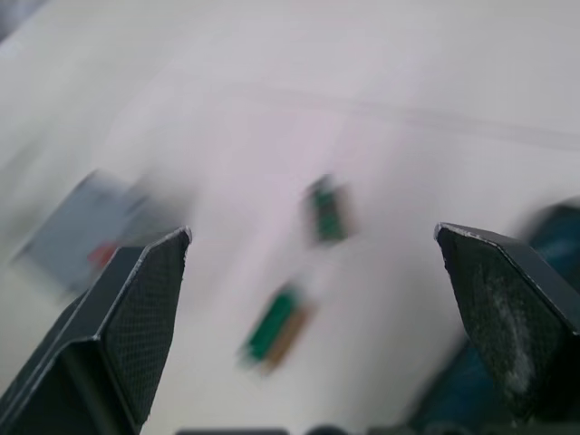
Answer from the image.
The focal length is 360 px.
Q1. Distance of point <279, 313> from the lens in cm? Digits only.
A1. 21.1

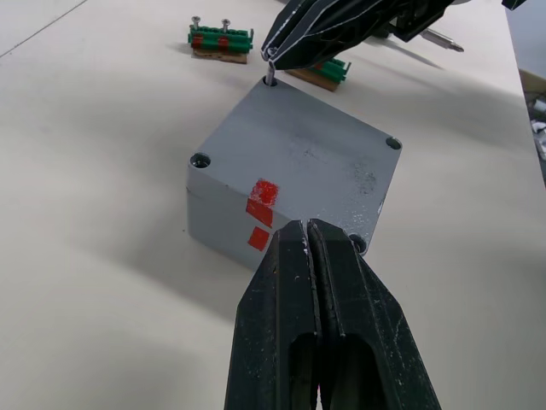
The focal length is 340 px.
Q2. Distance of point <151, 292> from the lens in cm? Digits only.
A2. 13.6

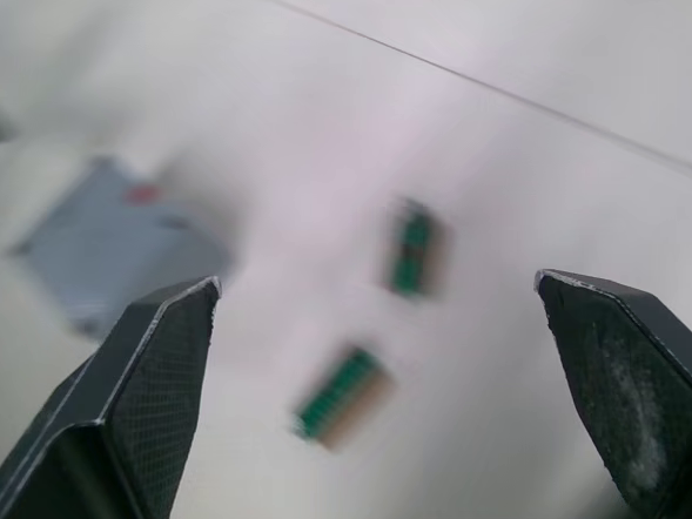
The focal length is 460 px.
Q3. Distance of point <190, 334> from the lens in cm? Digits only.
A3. 8.4

